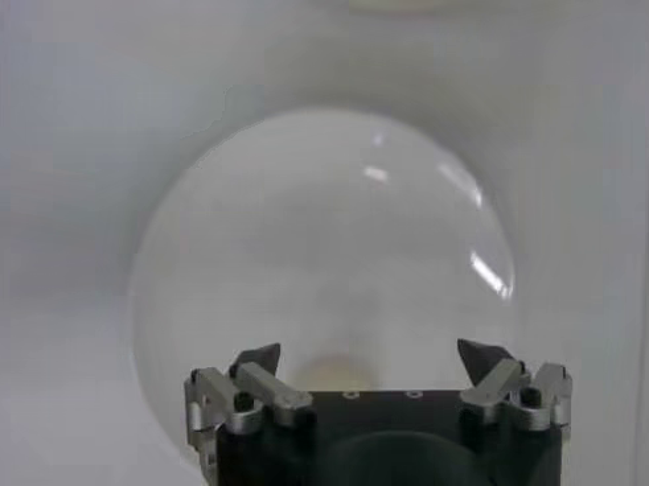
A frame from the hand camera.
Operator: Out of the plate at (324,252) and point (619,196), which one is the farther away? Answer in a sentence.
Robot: As for the plate at (324,252) and point (619,196), the farther away is point (619,196).
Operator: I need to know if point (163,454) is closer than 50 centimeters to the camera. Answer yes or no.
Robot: yes
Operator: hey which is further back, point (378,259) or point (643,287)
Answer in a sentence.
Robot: Out of point (378,259) and point (643,287), the one further from the camera is point (643,287).
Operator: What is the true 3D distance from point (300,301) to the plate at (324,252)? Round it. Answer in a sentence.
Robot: The distance separating point (300,301) and the plate at (324,252) is roughly 4 centimeters.
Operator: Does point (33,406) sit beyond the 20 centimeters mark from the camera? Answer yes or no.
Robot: yes
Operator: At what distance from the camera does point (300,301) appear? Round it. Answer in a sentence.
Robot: Along the camera's viewing axis, point (300,301) is 36 centimeters out.
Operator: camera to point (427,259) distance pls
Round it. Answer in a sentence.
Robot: Point (427,259) sits 38 centimeters from the camera.
